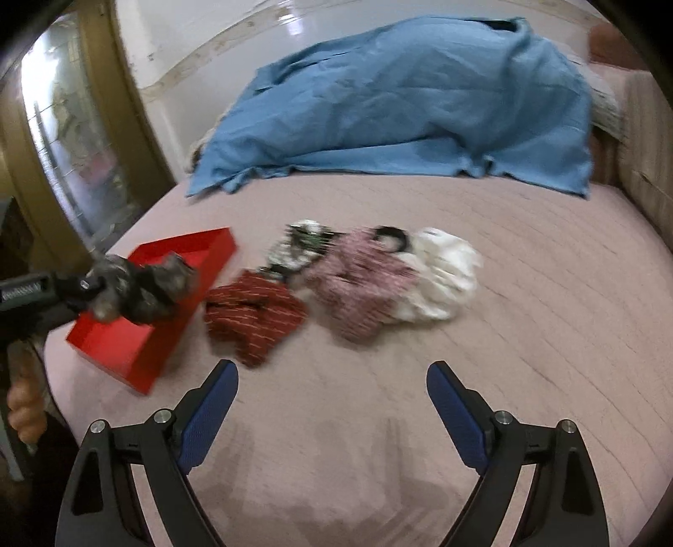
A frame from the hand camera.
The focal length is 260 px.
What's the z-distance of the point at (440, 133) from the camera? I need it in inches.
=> 15.4in, roughly.
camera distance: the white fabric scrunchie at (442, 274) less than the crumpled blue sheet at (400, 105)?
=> yes
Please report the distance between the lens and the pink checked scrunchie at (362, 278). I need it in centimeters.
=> Maybe 18.0cm.
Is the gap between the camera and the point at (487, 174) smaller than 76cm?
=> yes
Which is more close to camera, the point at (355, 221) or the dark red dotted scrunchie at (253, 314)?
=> The dark red dotted scrunchie at (253, 314), by the look of it.
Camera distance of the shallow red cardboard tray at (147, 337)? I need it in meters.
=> Its depth is about 0.192m.
